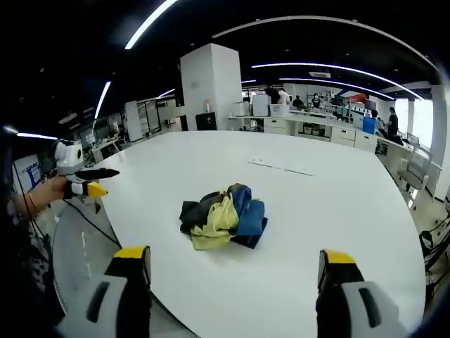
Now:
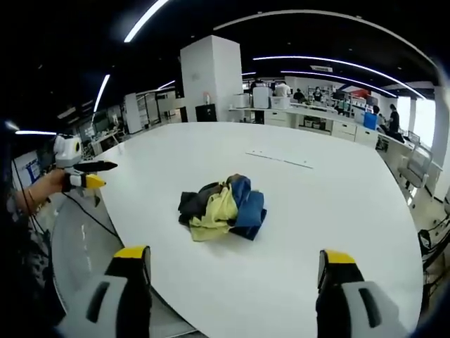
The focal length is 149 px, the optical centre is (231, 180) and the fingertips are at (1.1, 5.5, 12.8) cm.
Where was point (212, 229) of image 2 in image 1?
[214, 238]
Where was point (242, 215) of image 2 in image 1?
[243, 223]
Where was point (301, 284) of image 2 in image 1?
[302, 288]
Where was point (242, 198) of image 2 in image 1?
[243, 207]
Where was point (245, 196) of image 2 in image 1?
[245, 204]
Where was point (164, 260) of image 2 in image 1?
[165, 268]
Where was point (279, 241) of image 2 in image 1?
[280, 249]
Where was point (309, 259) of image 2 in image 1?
[310, 265]
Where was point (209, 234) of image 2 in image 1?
[210, 243]
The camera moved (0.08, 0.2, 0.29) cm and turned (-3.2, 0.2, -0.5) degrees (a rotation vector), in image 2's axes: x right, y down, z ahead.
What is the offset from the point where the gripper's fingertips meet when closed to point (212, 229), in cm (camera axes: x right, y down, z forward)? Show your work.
In image 1: (214, 238)
Lens distortion: small
Corrected for the turn = (214, 238) rotated by (3.2, -0.2, 0.5) degrees = (213, 228)
Disparity in x = 213 - 212 = 1 px, too small to triangulate
Estimated depth ~ 27.4 cm
Right of the camera ~ -3.7 cm
Down from the camera ~ 9.3 cm
Offset = (right, down, depth) - fingertips = (-3.7, 9.3, 27.4) - (1.1, 5.5, 12.8) = (-4.8, 3.8, 14.6) cm
Would the fingertips close on that exact spot? no
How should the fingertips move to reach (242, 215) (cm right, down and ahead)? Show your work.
In image 1: (243, 223)
Lens distortion: small
Corrected for the turn = (243, 223) rotated by (3.2, -0.2, 0.5) degrees = (242, 214)
Disparity in y = 214 - 215 = -1 px, too small to triangulate
Estimated depth ~ 25.8 cm
Right of the camera = (x - centre x) * depth / focal length = (242 - 231) * 25.8 / 149 = 1.9 cm
Down from the camera = (y - centre y) * depth / focal length = (215 - 180) * 25.8 / 149 = 6.1 cm
Offset = (right, down, depth) - fingertips = (1.9, 6.1, 25.8) - (1.1, 5.5, 12.8) = (0.8, 0.6, 13.0) cm
Would the fingertips close on that exact spot? no
